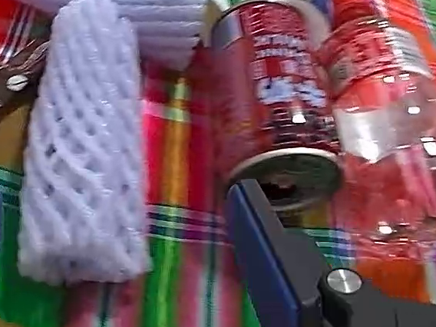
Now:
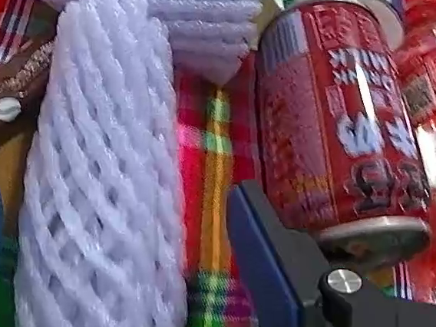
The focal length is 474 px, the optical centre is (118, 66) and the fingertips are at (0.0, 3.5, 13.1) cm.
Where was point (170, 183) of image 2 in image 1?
[134, 130]
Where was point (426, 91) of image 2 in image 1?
[346, 68]
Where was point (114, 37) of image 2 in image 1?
[93, 28]
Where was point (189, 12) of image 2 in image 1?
[151, 15]
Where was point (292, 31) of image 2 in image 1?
[231, 25]
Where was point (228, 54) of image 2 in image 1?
[182, 45]
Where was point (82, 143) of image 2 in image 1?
[70, 101]
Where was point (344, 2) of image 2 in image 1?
[272, 2]
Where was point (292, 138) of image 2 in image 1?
[227, 99]
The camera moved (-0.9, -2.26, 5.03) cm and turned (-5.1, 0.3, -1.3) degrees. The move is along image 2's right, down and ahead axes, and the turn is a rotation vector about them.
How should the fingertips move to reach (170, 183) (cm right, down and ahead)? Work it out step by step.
Match in image 1: (134, 130)
Lens distortion: small
Without the rotation = (134, 130) rotated by (5.1, -0.3, 1.3) degrees = (130, 88)
Disparity in y = 88 - 183 = -95 px
Pixels from centre = 88 - 66 = 22 px
Depth = (focal length × move down - pixels from centre × move ahead) / disparity = (474 × (-2.26) - 22 × 5.03) / (-95) = (-1071.24 - 110.66) / (-95) = -1181.9 / (-95) = 12.4 cm
Right of the camera = (x - centre x) × depth / focal length = (170 - 118) × 12.4 / 474 = 1.4 cm
Down from the camera = (y - centre y) × depth / focal length = (183 - 66) × 12.4 / 474 = 3.1 cm
From the fingertips = (right, down, depth) - fingertips = (1.4, 3.1, 12.4) - (0.0, 3.5, 13.1) = (1.4, -0.4, -0.7) cm
Between the fingers? yes
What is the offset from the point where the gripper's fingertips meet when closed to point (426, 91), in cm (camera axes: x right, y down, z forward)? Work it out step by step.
Match in image 1: (346, 68)
Lens distortion: too large to triangulate
Depth by eye ≈ 13.9 cm
Right of the camera ≈ 10.7 cm
Down from the camera ≈ 0.9 cm
From the fingertips = (right, down, depth) - fingertips = (10.7, 0.9, 13.9) - (0.0, 3.5, 13.1) = (10.7, -2.6, 0.8) cm
Between the fingers? no
